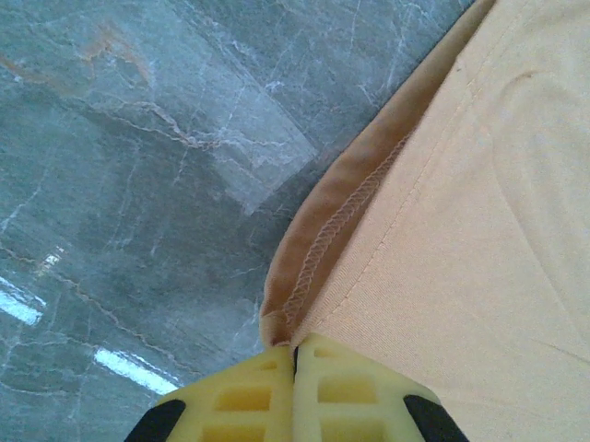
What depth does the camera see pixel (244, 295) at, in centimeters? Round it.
13 cm.
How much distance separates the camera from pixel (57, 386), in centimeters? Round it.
11 cm.
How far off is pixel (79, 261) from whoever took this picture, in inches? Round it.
4 in.
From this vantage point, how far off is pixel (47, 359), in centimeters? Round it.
11 cm.
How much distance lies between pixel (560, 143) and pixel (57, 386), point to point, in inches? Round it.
8 in.
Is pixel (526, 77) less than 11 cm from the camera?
No.
